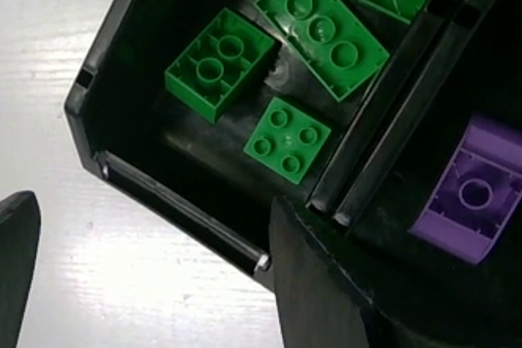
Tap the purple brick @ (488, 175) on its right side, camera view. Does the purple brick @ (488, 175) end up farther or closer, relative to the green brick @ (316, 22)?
closer
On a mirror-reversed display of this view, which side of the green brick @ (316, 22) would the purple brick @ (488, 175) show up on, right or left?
left
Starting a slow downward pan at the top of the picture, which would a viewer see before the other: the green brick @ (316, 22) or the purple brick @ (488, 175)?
the green brick
